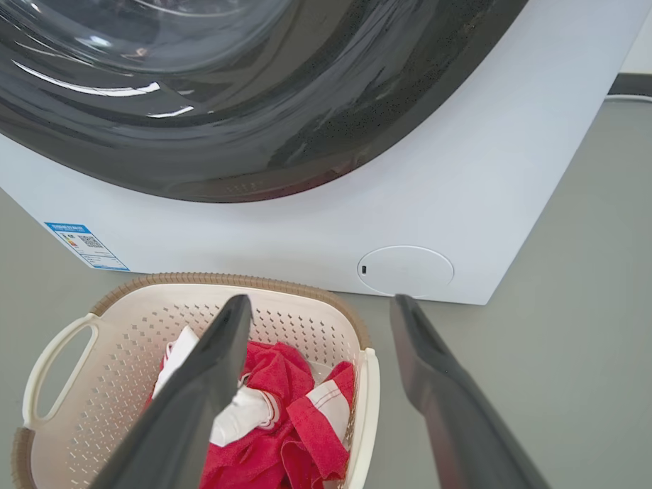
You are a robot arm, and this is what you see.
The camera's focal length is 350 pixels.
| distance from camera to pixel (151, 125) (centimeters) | 30 |
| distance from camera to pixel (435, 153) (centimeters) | 31 |
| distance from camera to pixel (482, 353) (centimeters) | 45 |
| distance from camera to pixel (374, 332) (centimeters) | 47 |
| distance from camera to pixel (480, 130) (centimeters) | 28 |
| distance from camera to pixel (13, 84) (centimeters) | 29 |
